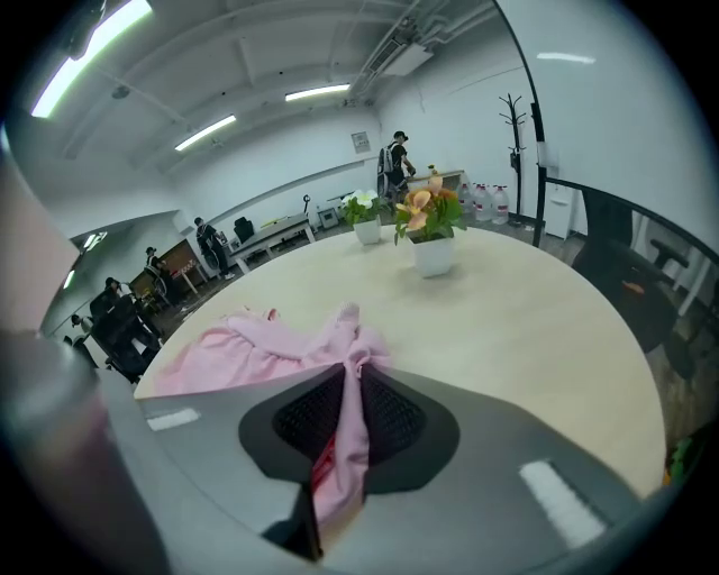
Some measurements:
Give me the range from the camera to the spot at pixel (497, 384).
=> Around 0.12 m.
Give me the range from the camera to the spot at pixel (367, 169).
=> Around 4.21 m.
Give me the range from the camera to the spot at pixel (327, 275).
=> Around 0.39 m.
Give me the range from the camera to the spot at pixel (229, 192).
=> Around 3.38 m.
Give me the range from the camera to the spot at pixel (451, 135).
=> Around 2.17 m.
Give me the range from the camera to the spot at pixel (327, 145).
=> Around 3.62 m.
